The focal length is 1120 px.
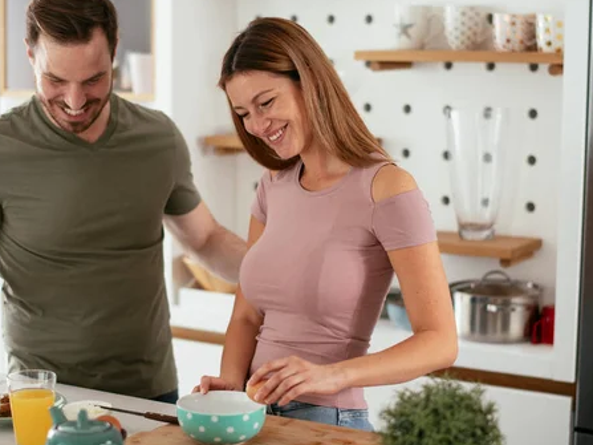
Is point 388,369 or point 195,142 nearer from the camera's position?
point 388,369

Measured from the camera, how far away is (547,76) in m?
3.32

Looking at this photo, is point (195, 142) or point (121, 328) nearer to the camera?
point (121, 328)

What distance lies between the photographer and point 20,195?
95.0 inches

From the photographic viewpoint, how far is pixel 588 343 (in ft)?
9.48

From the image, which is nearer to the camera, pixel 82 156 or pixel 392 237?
pixel 392 237

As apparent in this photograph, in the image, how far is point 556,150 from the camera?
334 cm

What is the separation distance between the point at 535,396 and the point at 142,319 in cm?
112

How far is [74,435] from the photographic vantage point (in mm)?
1477

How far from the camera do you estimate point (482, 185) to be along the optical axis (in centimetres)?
333

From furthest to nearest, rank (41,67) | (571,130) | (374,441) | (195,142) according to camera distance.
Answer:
(195,142) > (571,130) > (41,67) > (374,441)

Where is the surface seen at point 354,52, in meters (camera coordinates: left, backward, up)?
(-0.18, -3.51, 0.53)

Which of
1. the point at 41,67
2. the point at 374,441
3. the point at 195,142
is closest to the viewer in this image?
the point at 374,441

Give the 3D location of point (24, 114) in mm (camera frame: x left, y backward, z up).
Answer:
(602, -2464, 238)

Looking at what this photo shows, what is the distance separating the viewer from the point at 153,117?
8.45ft

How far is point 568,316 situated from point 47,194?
4.55ft

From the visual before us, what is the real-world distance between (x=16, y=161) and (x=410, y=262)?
972mm

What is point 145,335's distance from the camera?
2520 millimetres

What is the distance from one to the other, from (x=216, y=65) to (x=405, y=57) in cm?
74

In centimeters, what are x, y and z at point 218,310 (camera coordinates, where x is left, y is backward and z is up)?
(24, -349, -27)

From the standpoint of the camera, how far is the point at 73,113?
93.4 inches

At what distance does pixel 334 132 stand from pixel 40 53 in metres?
0.74

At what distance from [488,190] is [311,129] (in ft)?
4.67
